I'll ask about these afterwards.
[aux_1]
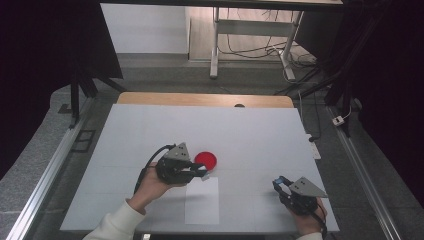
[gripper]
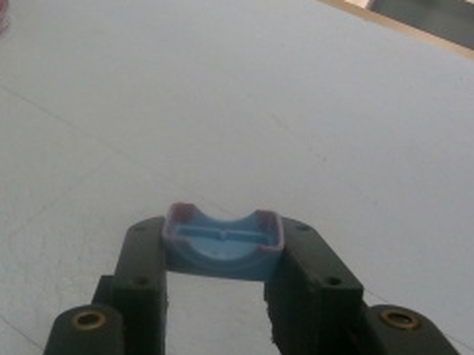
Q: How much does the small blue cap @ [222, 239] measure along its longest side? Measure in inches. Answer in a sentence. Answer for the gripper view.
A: I'd guess 0.9 inches.
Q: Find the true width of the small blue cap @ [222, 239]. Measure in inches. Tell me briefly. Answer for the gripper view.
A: Around 0.4 inches, I'd say.
